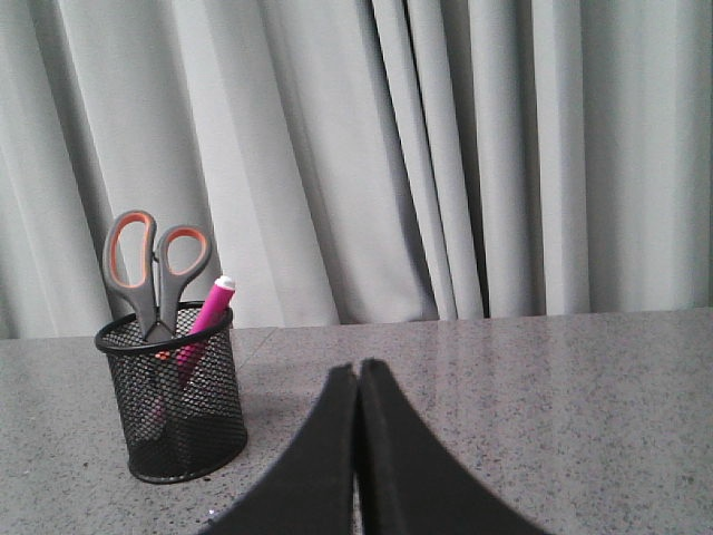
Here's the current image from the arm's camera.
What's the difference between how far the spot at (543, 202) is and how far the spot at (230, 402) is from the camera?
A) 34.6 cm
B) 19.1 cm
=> B
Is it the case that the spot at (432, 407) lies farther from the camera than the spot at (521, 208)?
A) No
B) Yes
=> A
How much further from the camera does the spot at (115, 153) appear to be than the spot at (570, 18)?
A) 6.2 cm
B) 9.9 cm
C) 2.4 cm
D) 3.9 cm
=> B
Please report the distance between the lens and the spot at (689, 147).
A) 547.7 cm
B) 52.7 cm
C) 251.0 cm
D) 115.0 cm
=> B
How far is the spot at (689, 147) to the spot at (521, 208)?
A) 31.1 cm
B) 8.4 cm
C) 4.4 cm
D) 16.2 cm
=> D
